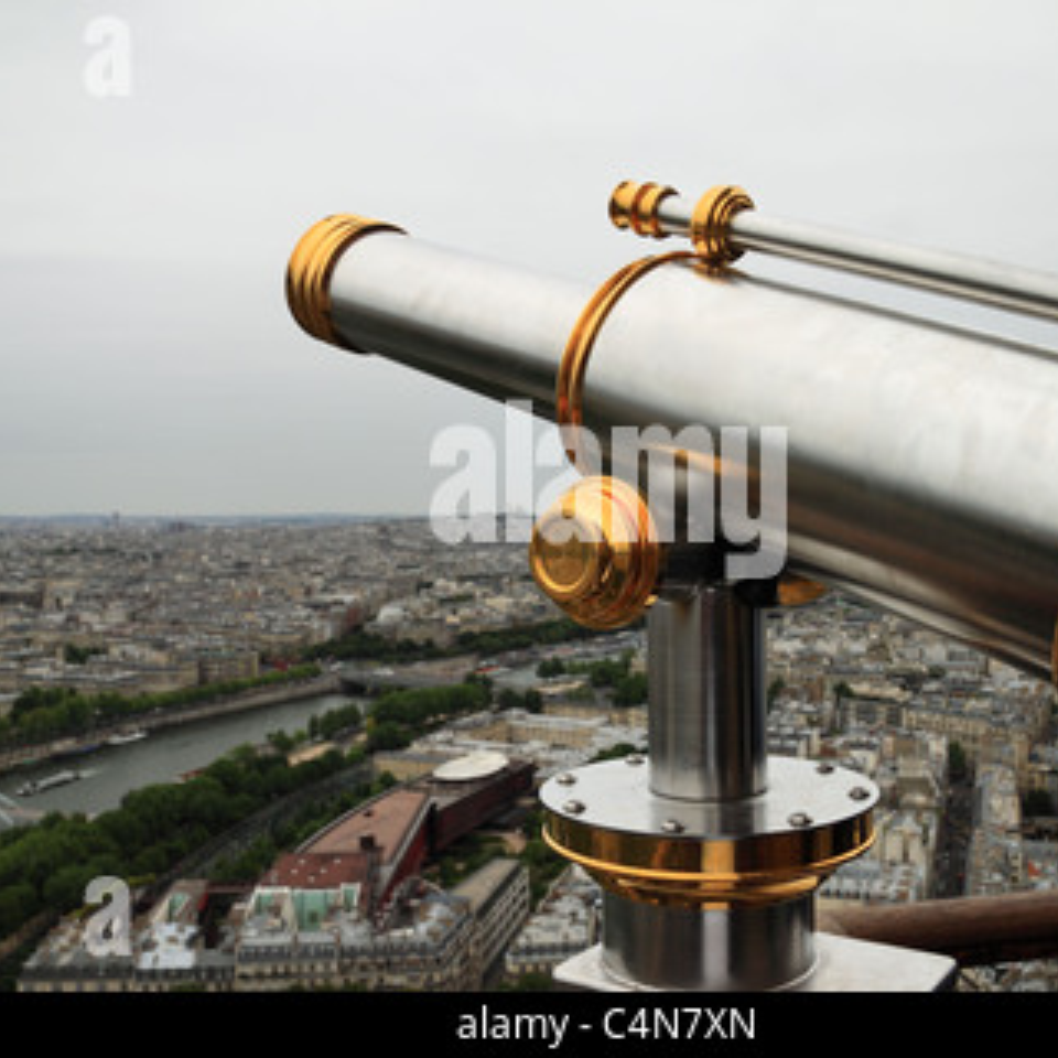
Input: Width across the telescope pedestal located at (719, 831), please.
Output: 21.1 cm
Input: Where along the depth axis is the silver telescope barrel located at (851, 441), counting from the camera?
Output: 118.4 cm
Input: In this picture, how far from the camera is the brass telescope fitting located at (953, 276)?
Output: 127.5 cm
